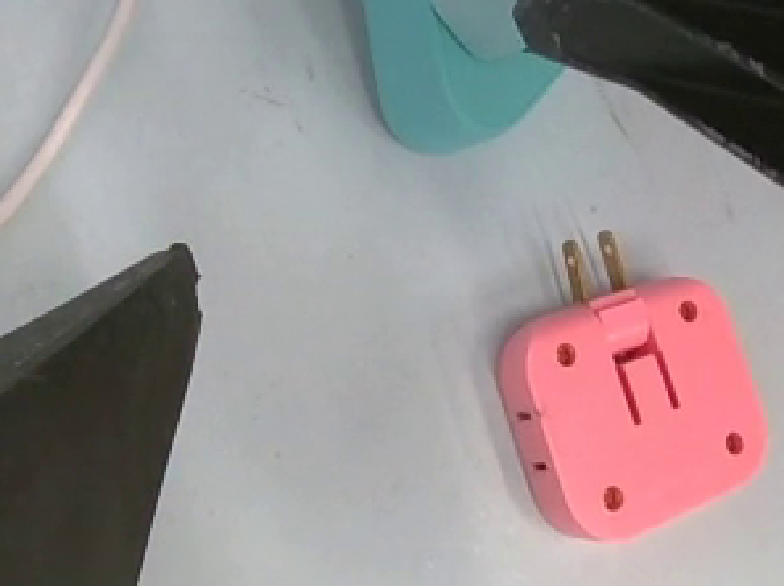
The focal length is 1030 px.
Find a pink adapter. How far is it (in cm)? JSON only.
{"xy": [624, 386], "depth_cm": 25.9}
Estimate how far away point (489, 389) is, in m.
0.257
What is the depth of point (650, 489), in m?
0.251
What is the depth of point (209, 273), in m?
0.235
